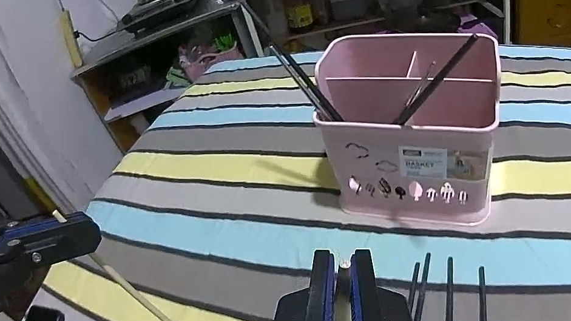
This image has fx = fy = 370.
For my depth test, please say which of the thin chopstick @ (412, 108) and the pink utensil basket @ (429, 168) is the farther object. the pink utensil basket
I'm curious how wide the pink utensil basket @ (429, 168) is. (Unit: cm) 13.8 centimeters
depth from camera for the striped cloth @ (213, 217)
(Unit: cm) 39.5 centimeters
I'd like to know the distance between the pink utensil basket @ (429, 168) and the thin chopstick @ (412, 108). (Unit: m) 0.064 meters
